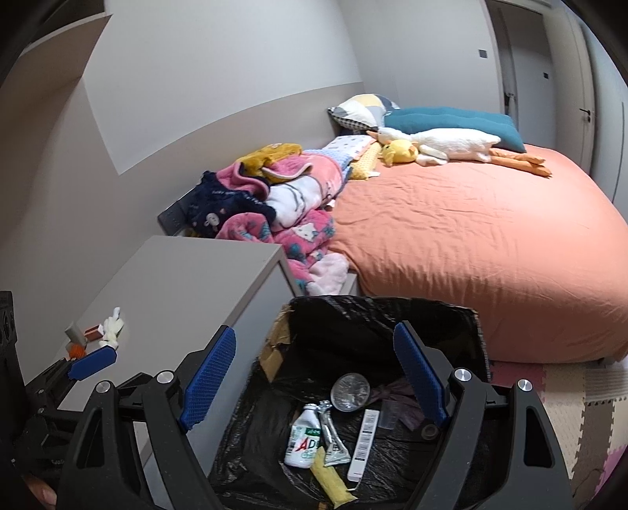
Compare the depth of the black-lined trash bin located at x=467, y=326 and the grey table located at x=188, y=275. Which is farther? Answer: the grey table
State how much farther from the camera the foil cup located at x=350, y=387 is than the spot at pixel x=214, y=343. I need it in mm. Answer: about 329 millimetres
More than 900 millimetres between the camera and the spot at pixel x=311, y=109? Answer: yes
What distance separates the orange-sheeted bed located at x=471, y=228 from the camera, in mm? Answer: about 699 millimetres
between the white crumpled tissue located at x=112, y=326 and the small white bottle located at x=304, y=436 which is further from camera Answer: the small white bottle
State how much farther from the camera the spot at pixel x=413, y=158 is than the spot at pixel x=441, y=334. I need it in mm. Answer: about 819 millimetres
